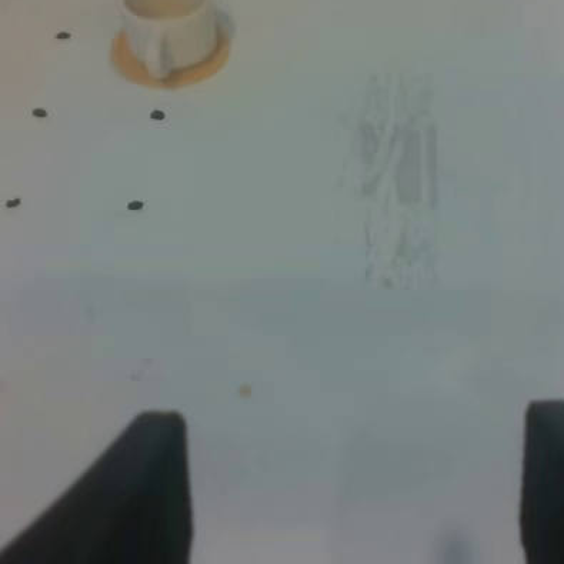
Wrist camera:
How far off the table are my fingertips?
about 23.6 cm
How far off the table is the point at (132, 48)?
about 1.9 cm
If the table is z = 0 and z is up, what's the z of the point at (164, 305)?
about 0.0 cm
